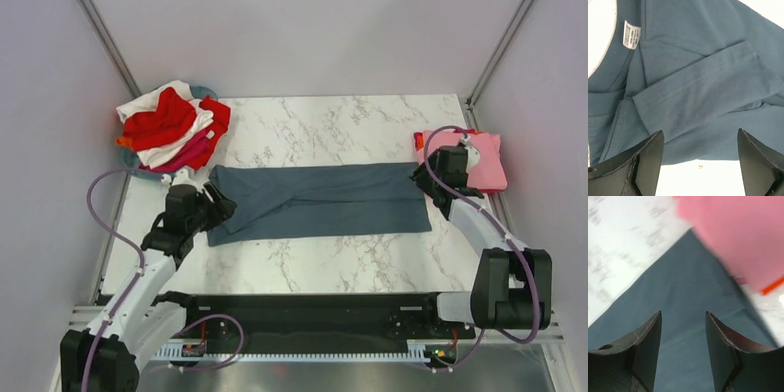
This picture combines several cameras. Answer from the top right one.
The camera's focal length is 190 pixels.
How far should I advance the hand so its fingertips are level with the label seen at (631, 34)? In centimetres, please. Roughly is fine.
Roughly 12 cm ahead of the tips.
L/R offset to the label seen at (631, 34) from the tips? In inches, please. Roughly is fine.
From here, 3 in to the left.
